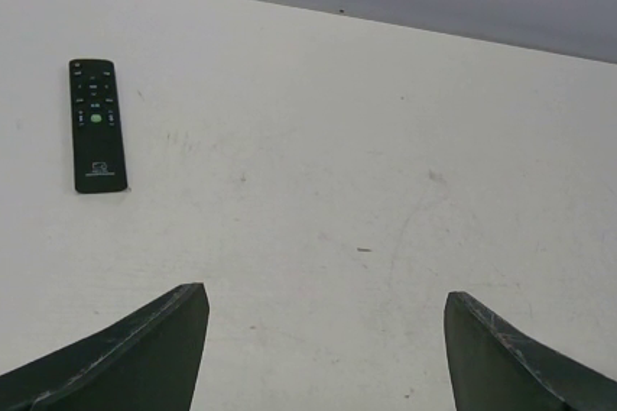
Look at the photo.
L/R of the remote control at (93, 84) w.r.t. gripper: Left.
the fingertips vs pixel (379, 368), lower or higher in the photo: Higher.
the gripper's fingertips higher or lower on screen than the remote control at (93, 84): Lower.
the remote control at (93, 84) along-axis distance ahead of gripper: 0.34 m.
